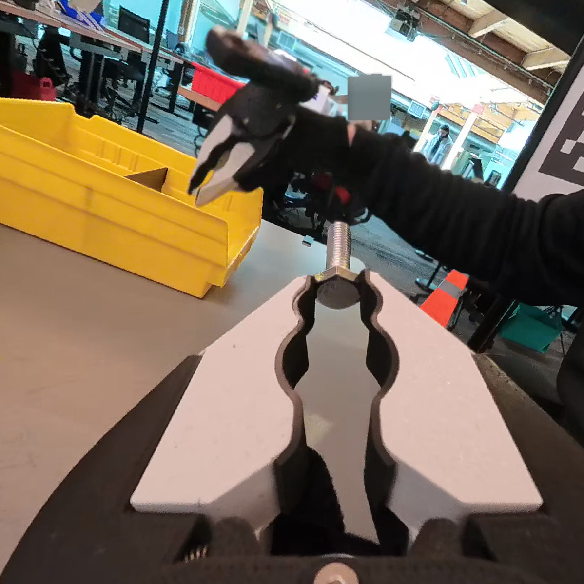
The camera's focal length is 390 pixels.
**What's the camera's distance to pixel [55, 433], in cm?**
26.4 cm.

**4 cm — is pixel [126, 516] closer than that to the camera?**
No.

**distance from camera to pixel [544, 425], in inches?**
2.7 in.

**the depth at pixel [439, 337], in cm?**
9.5 cm.

